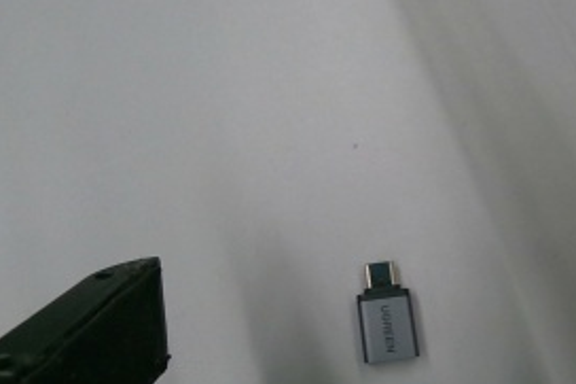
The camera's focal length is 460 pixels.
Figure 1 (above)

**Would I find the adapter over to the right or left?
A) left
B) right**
B) right

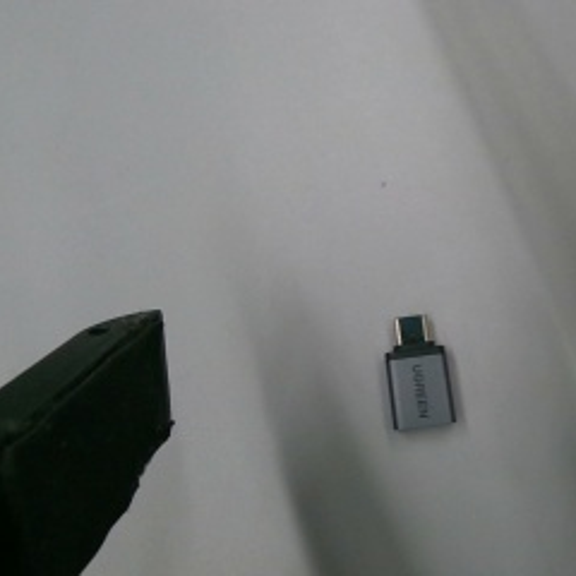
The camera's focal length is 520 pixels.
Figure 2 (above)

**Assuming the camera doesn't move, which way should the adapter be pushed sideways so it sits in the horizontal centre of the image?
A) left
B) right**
A) left

